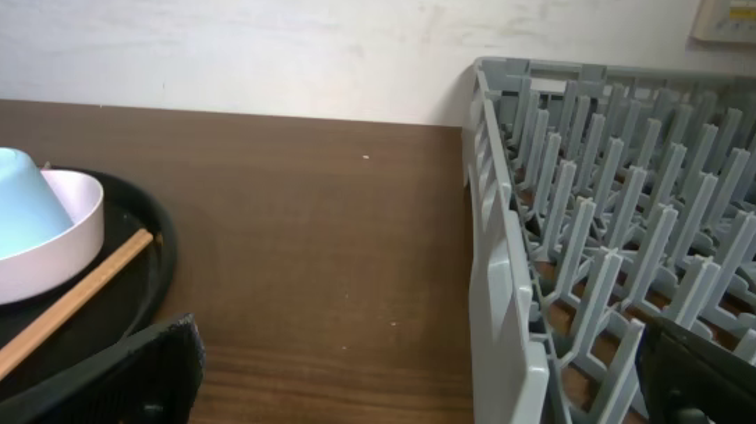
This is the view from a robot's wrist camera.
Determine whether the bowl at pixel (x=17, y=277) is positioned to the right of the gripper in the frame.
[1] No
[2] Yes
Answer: [1]
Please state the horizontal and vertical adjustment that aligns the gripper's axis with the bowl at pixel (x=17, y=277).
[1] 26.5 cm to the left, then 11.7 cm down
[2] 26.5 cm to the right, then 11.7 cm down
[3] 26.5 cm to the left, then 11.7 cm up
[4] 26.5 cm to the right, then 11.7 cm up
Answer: [1]
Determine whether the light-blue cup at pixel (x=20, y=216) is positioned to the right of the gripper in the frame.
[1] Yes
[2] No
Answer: [2]
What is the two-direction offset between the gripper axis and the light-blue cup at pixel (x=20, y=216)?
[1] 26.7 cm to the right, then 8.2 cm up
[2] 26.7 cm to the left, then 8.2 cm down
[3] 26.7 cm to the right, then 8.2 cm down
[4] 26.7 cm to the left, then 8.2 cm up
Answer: [2]
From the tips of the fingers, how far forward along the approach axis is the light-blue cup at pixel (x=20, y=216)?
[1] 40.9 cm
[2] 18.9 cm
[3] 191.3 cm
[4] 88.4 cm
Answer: [2]
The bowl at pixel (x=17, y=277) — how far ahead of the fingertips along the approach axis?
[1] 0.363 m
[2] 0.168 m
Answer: [2]
